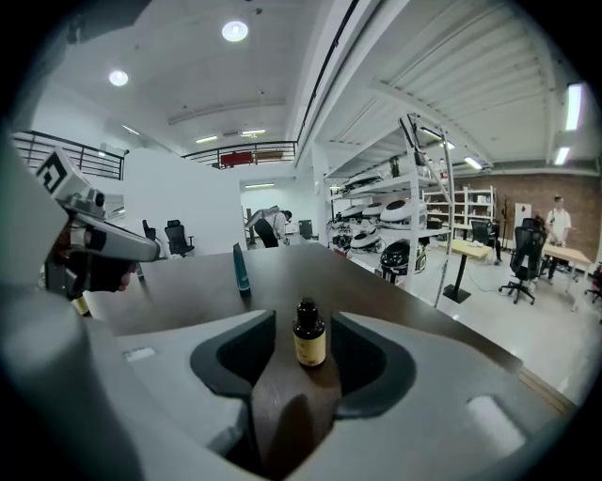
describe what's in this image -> A wrist-camera view of an open gripper around a small dark bottle on a dark table, with another robot arm at left and a workshop with shelves, office chairs and people behind.
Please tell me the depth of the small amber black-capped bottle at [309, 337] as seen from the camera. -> Its depth is about 11 centimeters.
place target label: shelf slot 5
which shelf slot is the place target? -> Slot 5
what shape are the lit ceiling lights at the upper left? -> They look round.
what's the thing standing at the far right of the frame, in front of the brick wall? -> It's a person in a light-coloured top.
